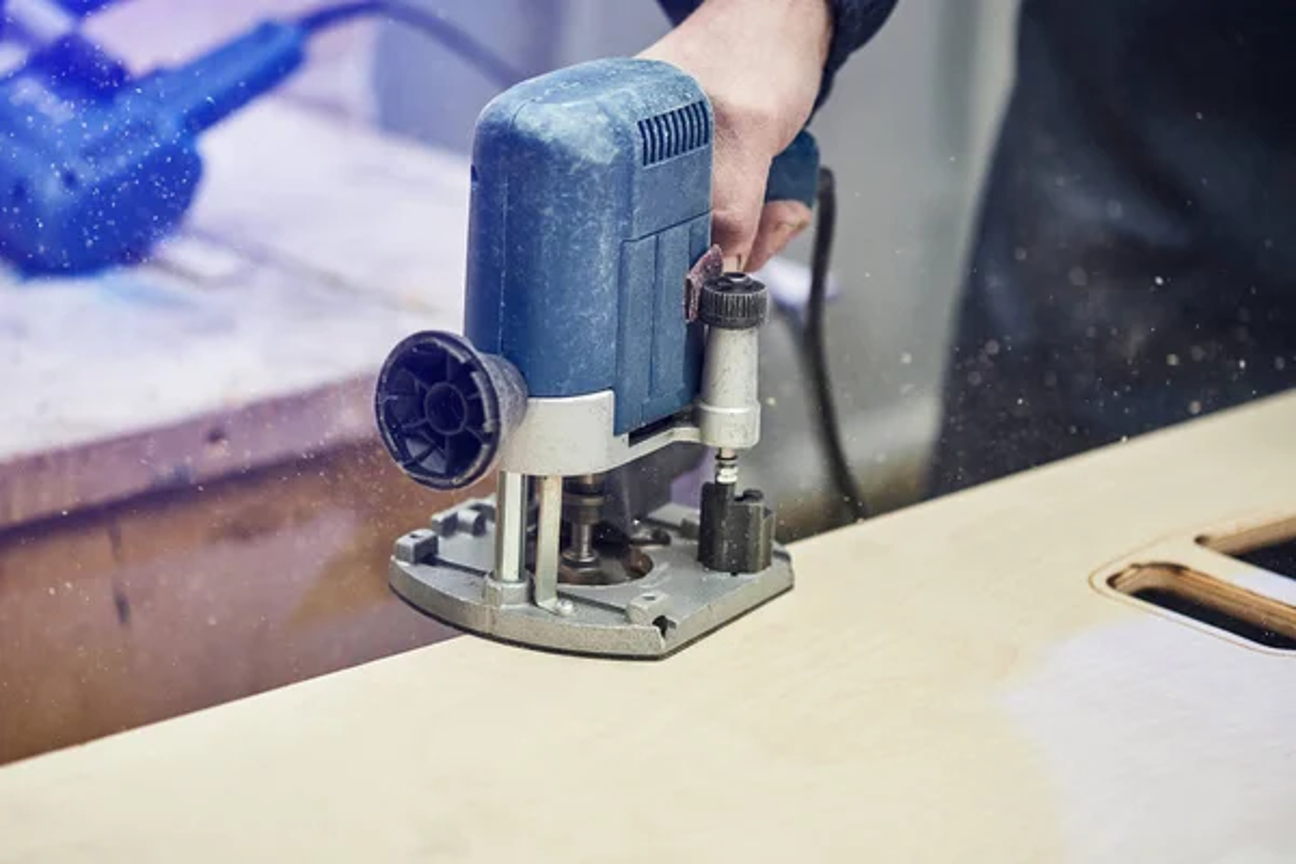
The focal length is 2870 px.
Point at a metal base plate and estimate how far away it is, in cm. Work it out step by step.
Position in the image: (582, 608)
Edge pixels: (392, 577), (785, 590)
Size in the image = √((785 − 392)² + (590 − 577)²) = 393 px
Actual size ≈ 16.8 cm
Distance from the camera = focal length × actual size ÷ size in the image = 2870 × 16.8 ÷ 393 = 122.7 cm
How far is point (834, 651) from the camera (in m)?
1.21
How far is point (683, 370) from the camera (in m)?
1.22
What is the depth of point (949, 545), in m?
1.33
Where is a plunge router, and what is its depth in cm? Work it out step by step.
Position in the image: (592, 379)
Edge pixels: (571, 651), (614, 63)
Size in the image = √((614 − 571)² + (651 − 63)²) = 590 px
Actual size ≈ 24.3 cm
Distance from the camera = focal length × actual size ÷ size in the image = 2870 × 24.3 ÷ 590 = 118.2 cm
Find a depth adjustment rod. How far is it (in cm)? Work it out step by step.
Position in the image: (733, 424)
Edge pixels: (731, 273), (733, 571)
Size in the image = √((733 − 731)² + (571 − 273)²) = 298 px
Actual size ≈ 12.7 cm
Distance from the camera = focal length × actual size ÷ size in the image = 2870 × 12.7 ÷ 298 = 122.3 cm
